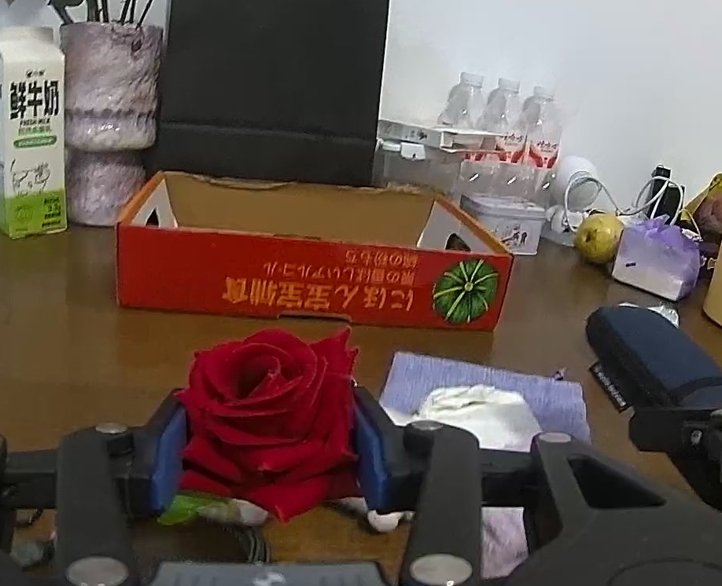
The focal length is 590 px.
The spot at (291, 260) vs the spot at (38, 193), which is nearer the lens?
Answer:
spot at (291, 260)
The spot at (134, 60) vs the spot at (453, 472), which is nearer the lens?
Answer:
spot at (453, 472)
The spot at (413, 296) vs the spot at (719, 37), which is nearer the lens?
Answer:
spot at (413, 296)
